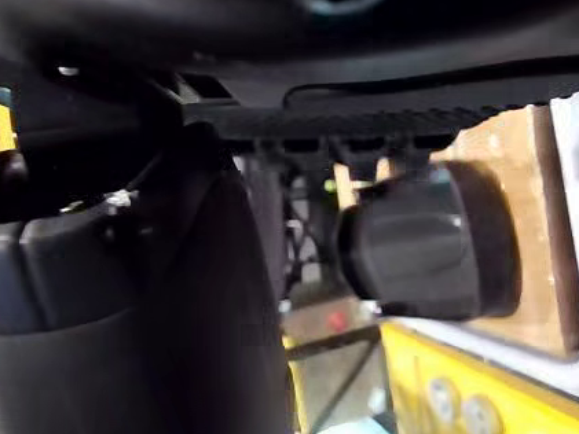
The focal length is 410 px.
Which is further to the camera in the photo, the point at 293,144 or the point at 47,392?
the point at 293,144

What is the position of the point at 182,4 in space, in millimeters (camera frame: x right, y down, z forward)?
(-13, -26, 50)

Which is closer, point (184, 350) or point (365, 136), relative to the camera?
point (184, 350)

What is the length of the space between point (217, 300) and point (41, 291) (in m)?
0.026

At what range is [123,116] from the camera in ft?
0.203

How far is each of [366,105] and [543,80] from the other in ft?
0.096

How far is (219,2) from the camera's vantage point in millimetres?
50

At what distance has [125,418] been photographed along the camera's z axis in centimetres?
5.9

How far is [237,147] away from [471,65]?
0.168 feet

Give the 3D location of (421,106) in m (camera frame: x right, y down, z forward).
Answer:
(0.023, -0.020, 0.073)

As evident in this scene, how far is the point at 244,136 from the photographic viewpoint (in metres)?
0.086

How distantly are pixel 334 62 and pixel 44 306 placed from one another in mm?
50

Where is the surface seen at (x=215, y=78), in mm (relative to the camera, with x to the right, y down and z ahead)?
(-11, -21, 63)

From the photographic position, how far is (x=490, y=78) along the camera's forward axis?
6.5 cm

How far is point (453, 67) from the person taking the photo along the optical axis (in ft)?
0.196

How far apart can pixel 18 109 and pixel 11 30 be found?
0.011 meters

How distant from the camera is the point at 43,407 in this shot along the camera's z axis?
5.8 cm

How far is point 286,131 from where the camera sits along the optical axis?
0.085m

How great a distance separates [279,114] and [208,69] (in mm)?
19

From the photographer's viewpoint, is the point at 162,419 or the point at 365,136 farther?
the point at 365,136

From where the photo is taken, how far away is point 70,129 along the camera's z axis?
2.46 inches
